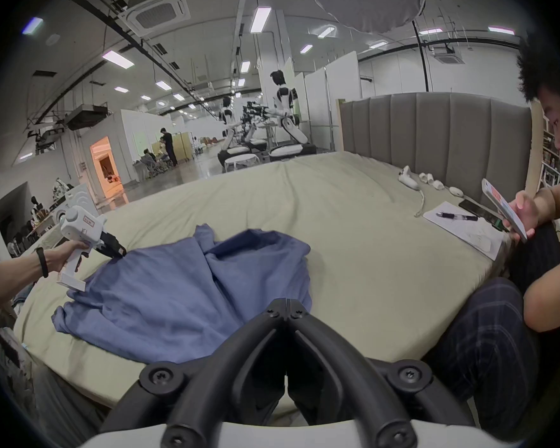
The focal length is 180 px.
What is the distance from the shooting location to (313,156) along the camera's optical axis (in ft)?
3.624

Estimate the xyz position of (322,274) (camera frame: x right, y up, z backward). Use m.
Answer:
(0.065, -0.079, -0.269)

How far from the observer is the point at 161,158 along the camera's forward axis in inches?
227.54

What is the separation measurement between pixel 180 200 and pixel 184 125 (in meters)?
7.942

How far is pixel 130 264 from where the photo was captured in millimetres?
345

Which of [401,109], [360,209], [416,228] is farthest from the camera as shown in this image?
[401,109]

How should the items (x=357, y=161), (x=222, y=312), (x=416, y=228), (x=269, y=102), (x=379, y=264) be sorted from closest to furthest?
(x=222, y=312), (x=379, y=264), (x=416, y=228), (x=357, y=161), (x=269, y=102)

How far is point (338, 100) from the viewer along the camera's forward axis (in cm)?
100.3

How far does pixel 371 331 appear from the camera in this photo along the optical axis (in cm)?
17.4

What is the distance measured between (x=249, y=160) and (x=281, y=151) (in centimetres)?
106.8

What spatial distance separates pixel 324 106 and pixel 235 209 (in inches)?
140.58

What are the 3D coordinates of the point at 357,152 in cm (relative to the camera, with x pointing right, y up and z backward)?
(47.9, 44.3, -100.4)

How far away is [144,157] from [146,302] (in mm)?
7120

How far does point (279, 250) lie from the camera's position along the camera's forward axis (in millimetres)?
310

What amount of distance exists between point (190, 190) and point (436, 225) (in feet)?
3.344

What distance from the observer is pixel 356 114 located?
88.2cm

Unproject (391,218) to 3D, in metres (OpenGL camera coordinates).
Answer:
(0.260, 0.013, -0.369)

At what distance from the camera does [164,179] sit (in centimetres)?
473.5

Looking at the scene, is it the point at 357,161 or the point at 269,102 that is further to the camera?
the point at 269,102

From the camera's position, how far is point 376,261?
27.1cm

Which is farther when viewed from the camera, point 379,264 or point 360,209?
point 360,209

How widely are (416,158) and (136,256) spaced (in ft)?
3.368
